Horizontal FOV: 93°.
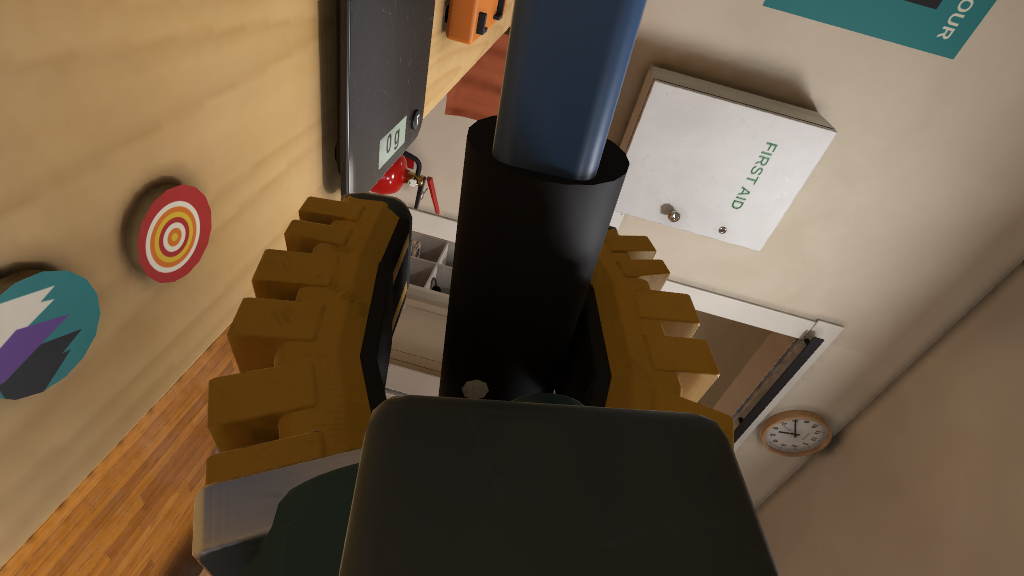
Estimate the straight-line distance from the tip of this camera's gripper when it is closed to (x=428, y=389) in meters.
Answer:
2.280

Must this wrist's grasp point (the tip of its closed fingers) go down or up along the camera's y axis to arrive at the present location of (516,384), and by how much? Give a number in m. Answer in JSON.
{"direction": "down", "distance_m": 0.023}

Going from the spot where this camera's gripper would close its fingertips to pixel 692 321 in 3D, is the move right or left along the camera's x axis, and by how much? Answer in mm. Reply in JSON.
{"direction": "right", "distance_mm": 48}

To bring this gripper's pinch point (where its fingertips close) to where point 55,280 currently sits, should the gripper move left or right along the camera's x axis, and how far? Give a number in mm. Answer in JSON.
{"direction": "left", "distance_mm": 131}

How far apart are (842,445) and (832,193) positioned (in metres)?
1.100

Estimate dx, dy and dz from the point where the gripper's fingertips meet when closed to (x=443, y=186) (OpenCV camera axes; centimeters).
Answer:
(-21.5, -32.9, 147.7)

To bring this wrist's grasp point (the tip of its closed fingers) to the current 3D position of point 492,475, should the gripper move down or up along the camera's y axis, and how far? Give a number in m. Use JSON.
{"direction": "down", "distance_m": 0.016}

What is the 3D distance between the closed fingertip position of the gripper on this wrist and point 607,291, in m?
0.035

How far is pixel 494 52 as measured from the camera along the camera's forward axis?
1243 millimetres

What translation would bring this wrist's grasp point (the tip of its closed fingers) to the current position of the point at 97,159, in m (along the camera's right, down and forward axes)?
(-0.126, -0.040, 0.030)

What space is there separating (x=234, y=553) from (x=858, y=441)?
231.5 cm

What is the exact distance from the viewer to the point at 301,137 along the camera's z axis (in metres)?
0.287

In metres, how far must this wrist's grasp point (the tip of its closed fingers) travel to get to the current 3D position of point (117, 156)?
0.138

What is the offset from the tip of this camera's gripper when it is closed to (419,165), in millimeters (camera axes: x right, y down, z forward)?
(-266, -362, 1332)

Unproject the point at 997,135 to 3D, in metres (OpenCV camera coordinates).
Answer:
(1.244, -0.391, 1.261)

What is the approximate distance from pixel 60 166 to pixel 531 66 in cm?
15.9

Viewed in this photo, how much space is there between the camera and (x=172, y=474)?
6.007 feet

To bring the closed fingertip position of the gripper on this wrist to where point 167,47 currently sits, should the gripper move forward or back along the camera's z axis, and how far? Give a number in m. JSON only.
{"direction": "forward", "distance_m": 0.045}

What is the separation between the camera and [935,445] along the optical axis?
155.4 cm

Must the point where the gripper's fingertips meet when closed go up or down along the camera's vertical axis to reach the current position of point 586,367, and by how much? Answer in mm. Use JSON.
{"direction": "down", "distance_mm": 19}
